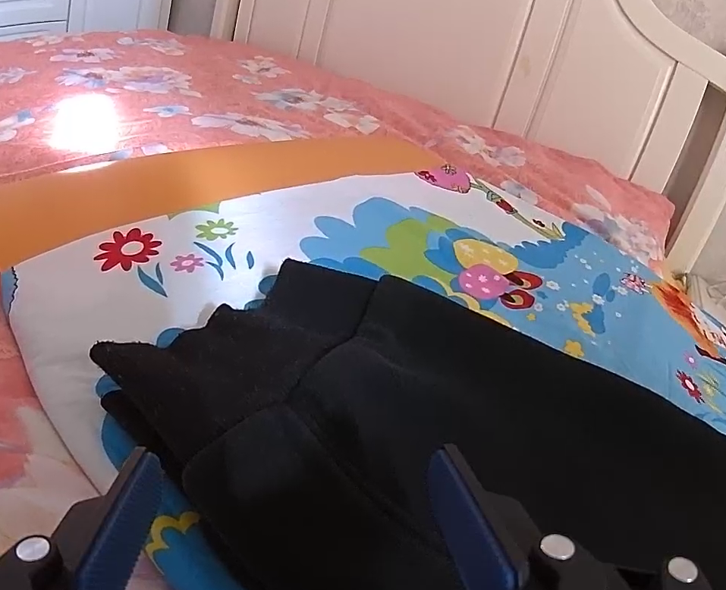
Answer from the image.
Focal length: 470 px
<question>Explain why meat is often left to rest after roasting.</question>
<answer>Resting lets the juices settle back into the meat, so less is lost when it is cut.</answer>
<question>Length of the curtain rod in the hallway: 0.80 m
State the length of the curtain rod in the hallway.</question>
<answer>0.80 m</answer>
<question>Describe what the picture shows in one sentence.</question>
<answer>A gripper is positioned over black fabric lying on a brightly printed cloth, on a bed with floral bedding and a cream headboard.</answer>
<question>Where along the depth axis is point x=260, y=37, counting from the camera? Answer in a sentence.</question>
<answer>Relative to the camera, point x=260, y=37 sits at a depth of 129.6 centimetres.</answer>
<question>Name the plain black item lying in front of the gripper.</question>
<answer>A folded piece of black fabric</answer>
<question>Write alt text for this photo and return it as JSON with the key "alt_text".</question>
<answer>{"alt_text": "Black fabric lying on a colorful cartoon-print cloth on a bed with pink floral bedding, with gripper fingers in the foreground."}</answer>
